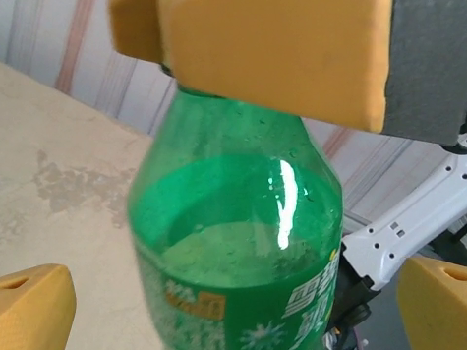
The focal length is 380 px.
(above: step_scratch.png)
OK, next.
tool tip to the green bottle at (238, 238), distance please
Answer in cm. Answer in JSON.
{"answer_cm": 1.1}
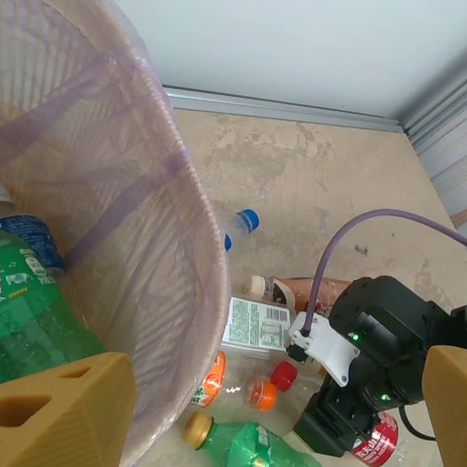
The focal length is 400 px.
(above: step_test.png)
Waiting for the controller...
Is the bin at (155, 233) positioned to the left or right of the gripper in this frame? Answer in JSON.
{"answer": "left"}
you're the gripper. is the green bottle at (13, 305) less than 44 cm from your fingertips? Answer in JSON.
{"answer": true}
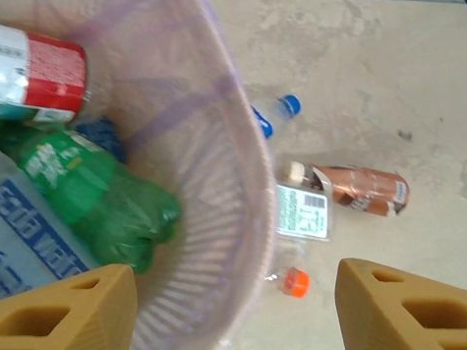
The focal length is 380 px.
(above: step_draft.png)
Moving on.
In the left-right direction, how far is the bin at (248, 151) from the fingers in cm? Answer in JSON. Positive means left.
{"left_cm": -0.7}
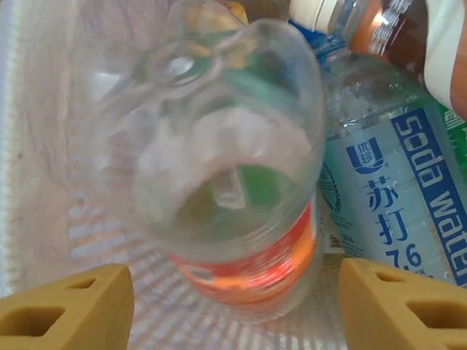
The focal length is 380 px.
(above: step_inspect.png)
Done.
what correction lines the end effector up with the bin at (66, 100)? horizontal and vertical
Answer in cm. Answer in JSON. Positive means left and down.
{"left_cm": 5.0, "down_cm": -3.1}
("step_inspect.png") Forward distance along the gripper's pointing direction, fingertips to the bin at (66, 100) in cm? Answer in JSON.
{"answer_cm": 3.9}
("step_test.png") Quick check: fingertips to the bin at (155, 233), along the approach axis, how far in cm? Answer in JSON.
{"answer_cm": 10.8}
